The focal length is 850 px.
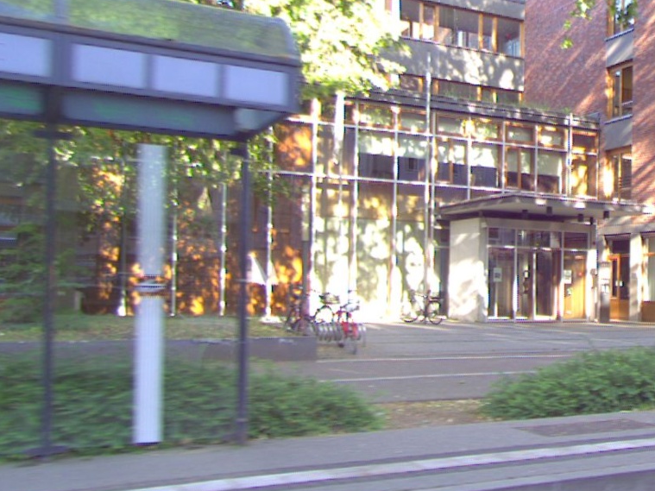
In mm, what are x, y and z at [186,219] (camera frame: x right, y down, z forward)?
(-2736, -494, 18323)

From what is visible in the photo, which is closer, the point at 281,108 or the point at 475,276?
the point at 281,108

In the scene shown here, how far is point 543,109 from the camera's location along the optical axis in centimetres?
3040

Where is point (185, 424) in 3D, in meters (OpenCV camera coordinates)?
(-1.07, 1.35, 7.03)

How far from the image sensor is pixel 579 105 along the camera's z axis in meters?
31.9

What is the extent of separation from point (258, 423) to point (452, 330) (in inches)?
546

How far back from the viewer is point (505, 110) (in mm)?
29894

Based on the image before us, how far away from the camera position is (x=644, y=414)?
745 cm

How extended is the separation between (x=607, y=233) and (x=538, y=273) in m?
3.02

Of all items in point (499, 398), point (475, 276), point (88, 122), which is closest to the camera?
point (88, 122)

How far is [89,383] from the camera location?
24.2 feet

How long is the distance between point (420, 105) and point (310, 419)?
22.6 metres

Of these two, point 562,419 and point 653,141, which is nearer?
point 562,419

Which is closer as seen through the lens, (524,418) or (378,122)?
(524,418)

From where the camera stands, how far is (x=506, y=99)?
29.8 meters

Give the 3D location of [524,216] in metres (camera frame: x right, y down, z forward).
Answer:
(6.42, -0.94, 27.22)

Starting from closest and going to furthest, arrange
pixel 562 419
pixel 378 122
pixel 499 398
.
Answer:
pixel 562 419 → pixel 499 398 → pixel 378 122

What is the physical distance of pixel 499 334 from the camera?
767 inches

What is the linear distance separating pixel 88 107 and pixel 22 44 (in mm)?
1456

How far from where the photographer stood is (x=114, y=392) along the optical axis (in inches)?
268

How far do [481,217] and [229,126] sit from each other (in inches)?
817

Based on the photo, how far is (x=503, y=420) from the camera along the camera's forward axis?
740 centimetres

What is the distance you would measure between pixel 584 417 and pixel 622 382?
3.76ft
